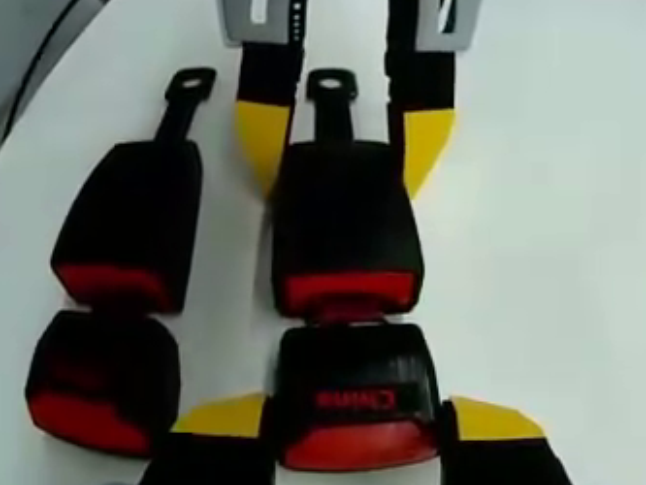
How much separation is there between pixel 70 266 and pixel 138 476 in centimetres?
8.0

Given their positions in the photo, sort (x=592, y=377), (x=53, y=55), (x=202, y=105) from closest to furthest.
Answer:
(x=592, y=377)
(x=202, y=105)
(x=53, y=55)

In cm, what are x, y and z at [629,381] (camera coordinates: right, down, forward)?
(13.4, 6.7, 13.8)

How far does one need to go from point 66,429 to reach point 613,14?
0.605 meters

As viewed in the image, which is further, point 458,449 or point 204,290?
point 204,290

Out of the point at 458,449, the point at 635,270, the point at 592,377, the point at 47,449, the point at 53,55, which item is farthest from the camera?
the point at 53,55

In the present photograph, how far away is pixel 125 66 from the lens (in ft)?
0.803

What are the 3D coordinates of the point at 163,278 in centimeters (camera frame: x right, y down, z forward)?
(-5.5, 1.3, 13.6)

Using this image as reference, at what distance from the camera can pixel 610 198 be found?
0.192 m

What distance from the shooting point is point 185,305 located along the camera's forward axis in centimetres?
15.7

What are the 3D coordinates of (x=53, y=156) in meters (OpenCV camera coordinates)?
(-0.158, -0.046, 0.199)

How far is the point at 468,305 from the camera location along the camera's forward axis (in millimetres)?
161

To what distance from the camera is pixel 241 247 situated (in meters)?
0.173

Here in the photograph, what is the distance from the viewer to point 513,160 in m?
0.205

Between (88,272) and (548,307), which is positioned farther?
(548,307)

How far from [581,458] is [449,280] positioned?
0.097m

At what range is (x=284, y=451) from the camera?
0.105 meters

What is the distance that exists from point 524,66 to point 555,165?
10.3 cm

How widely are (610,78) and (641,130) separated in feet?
0.214

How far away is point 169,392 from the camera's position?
125 millimetres

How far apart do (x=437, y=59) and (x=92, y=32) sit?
29.5 centimetres

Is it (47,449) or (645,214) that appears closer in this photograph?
(47,449)

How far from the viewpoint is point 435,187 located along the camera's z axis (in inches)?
7.60
